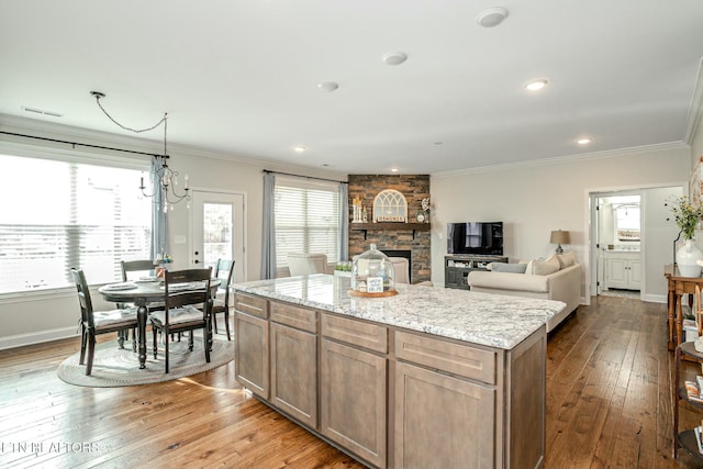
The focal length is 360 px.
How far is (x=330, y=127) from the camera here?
462 centimetres

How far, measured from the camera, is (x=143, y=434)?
2.42 metres

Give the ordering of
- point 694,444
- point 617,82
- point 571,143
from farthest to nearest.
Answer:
point 571,143 > point 617,82 > point 694,444

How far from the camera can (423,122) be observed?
4406 millimetres

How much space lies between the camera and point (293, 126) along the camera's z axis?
455 centimetres

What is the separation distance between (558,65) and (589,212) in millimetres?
4530

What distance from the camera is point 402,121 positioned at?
172 inches

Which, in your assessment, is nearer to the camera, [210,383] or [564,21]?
[564,21]

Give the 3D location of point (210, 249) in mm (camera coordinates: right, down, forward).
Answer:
(-2344, 255, 6020)

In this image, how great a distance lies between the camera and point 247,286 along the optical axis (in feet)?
9.56

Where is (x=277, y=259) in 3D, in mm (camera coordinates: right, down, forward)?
(-1443, 492, 7055)

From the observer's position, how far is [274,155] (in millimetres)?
6293

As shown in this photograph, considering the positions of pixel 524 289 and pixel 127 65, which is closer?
pixel 127 65

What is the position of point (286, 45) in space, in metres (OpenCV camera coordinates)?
(-0.46, -1.33, 2.56)

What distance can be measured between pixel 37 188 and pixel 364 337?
15.5ft

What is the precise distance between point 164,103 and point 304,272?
11.6ft

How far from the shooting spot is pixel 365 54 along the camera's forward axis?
2.70 meters

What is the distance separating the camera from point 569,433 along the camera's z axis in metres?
2.43

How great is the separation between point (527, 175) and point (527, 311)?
19.4 feet

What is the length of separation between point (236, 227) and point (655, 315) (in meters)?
6.86

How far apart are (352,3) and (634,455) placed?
3.16m

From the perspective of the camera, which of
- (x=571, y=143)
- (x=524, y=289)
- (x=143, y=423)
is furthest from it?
(x=571, y=143)

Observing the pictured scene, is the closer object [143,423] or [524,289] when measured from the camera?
[143,423]
